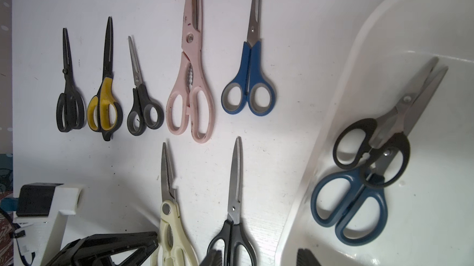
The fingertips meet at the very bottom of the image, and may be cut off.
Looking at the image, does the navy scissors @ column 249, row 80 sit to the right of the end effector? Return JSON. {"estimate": false}
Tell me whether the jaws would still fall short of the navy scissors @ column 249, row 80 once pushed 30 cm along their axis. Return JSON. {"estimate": false}
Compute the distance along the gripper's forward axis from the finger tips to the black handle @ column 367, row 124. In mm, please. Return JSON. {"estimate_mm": 102}
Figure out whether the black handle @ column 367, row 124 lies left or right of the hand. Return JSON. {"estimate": "right"}
